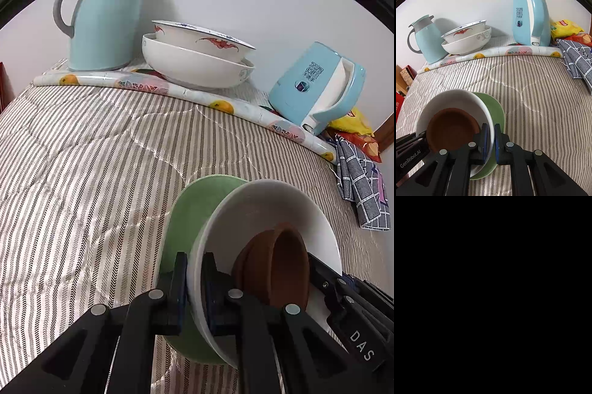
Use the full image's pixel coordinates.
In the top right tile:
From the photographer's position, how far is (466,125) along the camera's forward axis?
112 millimetres

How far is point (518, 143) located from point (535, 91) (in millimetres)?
111

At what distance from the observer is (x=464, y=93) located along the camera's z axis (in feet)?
0.386

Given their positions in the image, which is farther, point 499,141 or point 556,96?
point 556,96

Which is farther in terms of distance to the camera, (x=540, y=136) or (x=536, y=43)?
(x=536, y=43)

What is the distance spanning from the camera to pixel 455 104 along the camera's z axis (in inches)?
5.31

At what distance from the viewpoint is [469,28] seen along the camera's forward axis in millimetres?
213

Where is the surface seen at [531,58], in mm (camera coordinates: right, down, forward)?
(112, -118, 243)

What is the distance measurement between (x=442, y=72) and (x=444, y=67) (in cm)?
3.2

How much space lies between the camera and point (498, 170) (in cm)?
11.8

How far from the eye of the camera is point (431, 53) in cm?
30.1

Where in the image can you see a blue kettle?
(531,22)

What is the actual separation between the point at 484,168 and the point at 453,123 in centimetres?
7.2

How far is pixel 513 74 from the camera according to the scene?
0.719 feet

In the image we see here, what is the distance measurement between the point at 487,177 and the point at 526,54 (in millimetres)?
320

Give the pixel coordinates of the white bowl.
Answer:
(453, 99)

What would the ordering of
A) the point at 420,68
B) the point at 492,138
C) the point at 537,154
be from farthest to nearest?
the point at 420,68
the point at 492,138
the point at 537,154

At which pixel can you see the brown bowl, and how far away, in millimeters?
[453, 126], 112 millimeters

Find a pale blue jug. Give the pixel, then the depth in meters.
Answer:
(428,41), 0.255 meters

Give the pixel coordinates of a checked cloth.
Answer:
(585, 65)

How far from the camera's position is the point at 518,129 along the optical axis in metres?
0.152

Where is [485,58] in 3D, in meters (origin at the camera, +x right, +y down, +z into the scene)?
(-0.025, -0.123, 0.273)
